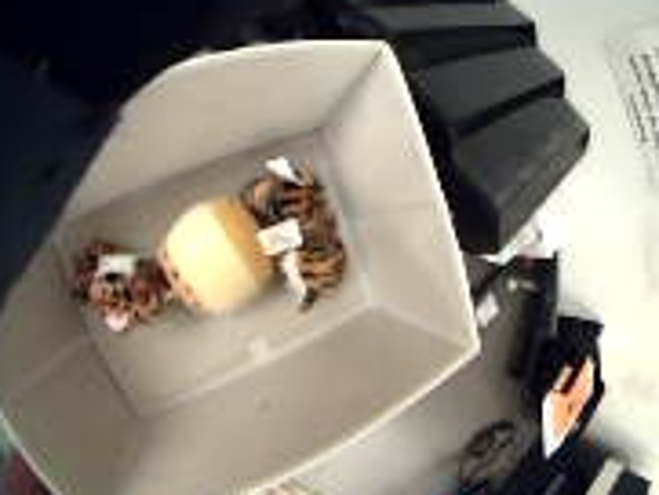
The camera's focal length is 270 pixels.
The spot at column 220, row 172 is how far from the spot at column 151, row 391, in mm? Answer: 256 mm
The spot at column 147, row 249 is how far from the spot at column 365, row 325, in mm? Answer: 252 mm
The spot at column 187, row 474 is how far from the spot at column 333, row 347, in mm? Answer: 186 mm
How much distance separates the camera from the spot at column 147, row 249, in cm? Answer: 26.1 cm
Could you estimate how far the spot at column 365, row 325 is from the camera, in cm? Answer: 31.1 cm
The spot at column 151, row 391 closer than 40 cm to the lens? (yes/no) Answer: yes
